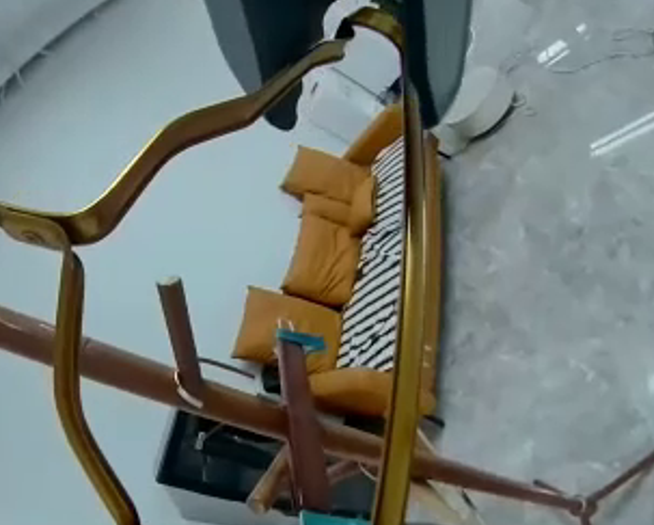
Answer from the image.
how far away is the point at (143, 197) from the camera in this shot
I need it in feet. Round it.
From the lens, the point at (143, 197) is about 5 feet away.

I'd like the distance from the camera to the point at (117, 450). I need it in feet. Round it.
The camera sees the point at (117, 450) at a depth of 3 feet.

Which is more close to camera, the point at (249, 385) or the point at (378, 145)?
Looking at the point at (249, 385) and the point at (378, 145), the camera sits closer to the point at (249, 385).

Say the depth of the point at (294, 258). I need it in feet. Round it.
The point at (294, 258) has a depth from the camera of 6 feet.

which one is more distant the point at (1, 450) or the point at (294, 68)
Out of the point at (1, 450) and the point at (294, 68), the one further from the camera is the point at (1, 450).

